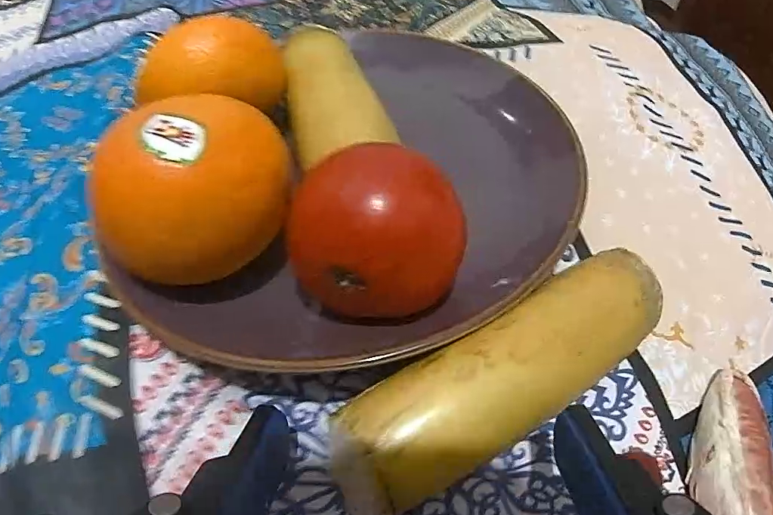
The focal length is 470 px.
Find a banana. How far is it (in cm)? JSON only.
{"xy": [407, 438], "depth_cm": 10.6}
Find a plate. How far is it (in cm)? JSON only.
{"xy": [508, 152], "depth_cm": 17.9}
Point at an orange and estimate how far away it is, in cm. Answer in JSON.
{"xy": [189, 182], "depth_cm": 10.5}
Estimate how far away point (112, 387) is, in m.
0.117
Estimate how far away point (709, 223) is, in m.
0.197
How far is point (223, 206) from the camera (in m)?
0.111
